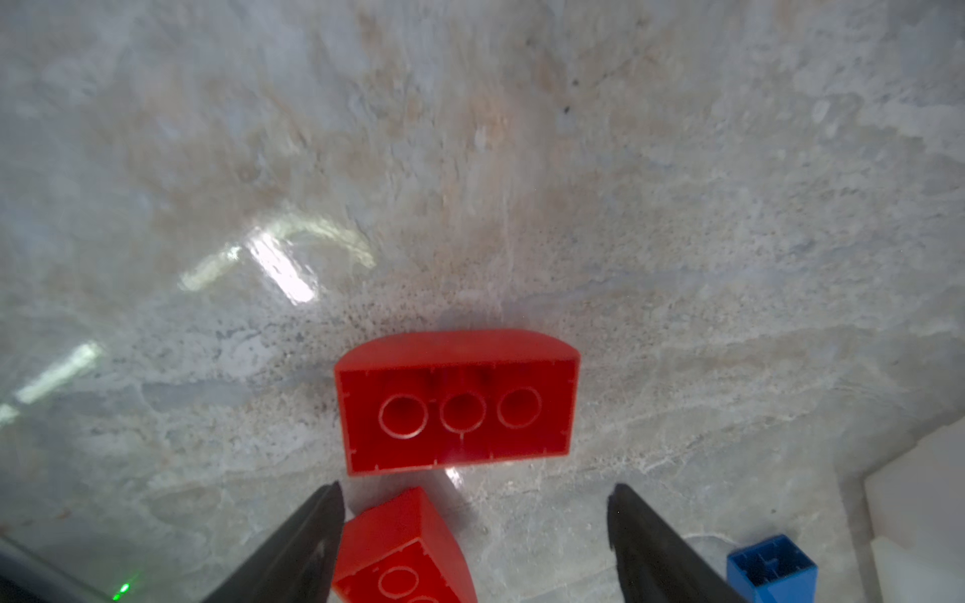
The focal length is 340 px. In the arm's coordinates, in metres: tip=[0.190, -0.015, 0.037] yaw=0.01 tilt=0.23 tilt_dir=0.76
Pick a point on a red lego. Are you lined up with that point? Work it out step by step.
Red lego: pixel (460, 396)
Spot straight below the gripper: (464, 432)
Gap right in the image ≈ -0.004 m
Gap up in the image ≈ 0.027 m
Image right, in the arm's axes = (cos(yaw), sin(yaw)) = (cos(0.01), sin(0.01)) = (1.000, 0.010)
Image up, in the arm's axes = (-sin(yaw), cos(yaw)) = (-0.010, 1.000)
Move = gap right * image right + gap up * image up = -0.004 * (1.000, 0.010) + 0.027 * (-0.010, 1.000) = (-0.004, 0.027) m
Target = tip + move = (0.190, -0.015) + (-0.004, 0.027) = (0.186, 0.012) m
Distance to move = sqrt((-0.004)^2 + 0.027^2) = 0.027 m
Lined up (within 0.02 m)? 0.027 >= 0.02, so no
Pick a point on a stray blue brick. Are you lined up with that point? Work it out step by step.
Stray blue brick: pixel (772, 572)
Spot straight below the gripper: (464, 432)
Gap right in the image ≈ 0.141 m
Gap up in the image ≈ -0.081 m
Image right, in the arm's axes = (cos(yaw), sin(yaw)) = (cos(0.01), sin(0.01)) = (1.000, 0.010)
Image up, in the arm's axes = (-sin(yaw), cos(yaw)) = (-0.010, 1.000)
Move = gap right * image right + gap up * image up = 0.141 * (1.000, 0.010) + (-0.081) * (-0.010, 1.000) = (0.142, -0.080) m
Target = tip + move = (0.190, -0.015) + (0.142, -0.080) = (0.332, -0.095) m
Distance to move = sqrt(0.142^2 + (-0.080)^2) = 0.163 m
Lined up (within 0.02 m)? 0.163 >= 0.02, so no
